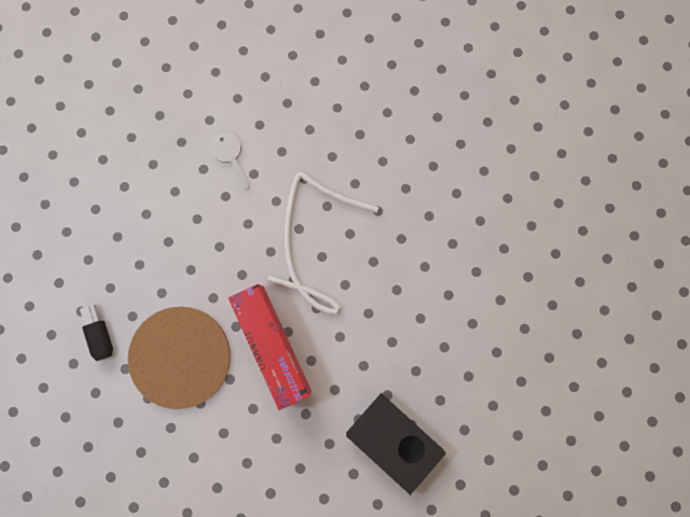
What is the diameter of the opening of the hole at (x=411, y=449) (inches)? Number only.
0.9
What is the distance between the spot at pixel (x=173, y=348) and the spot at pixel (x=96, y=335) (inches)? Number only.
2.5
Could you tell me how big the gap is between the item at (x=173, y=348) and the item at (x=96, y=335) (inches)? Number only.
0.5
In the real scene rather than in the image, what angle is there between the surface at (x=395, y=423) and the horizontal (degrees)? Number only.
0
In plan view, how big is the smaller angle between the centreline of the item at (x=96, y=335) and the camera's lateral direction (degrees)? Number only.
70
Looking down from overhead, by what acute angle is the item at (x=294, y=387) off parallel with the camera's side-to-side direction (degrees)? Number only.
65
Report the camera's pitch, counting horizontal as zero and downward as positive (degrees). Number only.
84
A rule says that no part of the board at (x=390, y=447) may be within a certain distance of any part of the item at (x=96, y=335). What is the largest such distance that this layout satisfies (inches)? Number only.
8.2
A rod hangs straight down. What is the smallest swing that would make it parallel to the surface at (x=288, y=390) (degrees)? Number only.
90
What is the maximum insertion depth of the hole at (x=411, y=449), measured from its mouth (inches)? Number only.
0.6
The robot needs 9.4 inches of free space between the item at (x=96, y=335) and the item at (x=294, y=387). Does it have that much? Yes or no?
no
